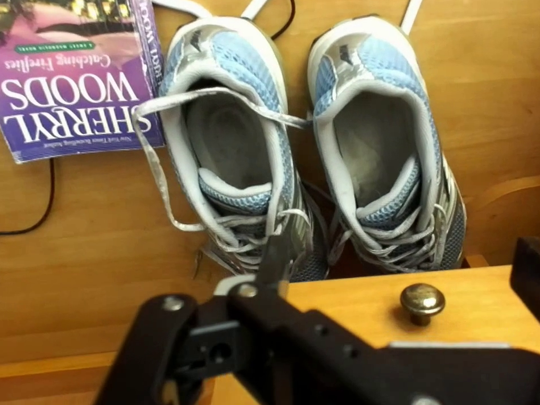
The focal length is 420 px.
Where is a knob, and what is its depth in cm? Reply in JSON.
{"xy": [421, 297], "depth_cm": 20.7}
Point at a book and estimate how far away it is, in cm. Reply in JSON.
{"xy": [65, 56], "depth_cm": 27.6}
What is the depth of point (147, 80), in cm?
29.3
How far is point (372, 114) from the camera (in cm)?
29.5
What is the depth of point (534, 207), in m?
0.40
